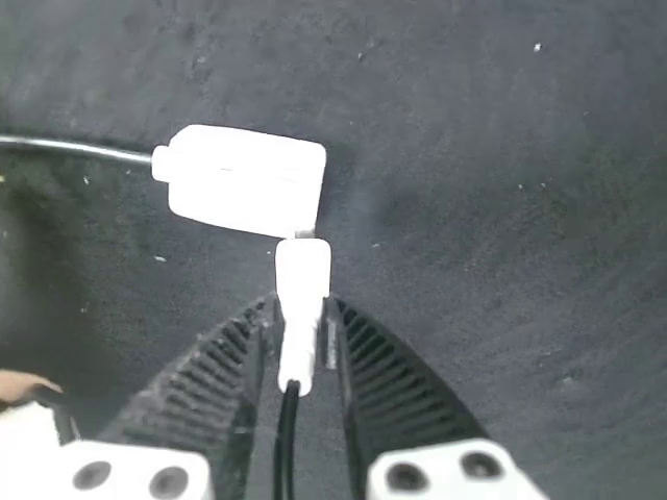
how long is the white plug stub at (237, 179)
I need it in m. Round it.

0.06 meters

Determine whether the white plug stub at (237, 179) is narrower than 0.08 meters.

yes

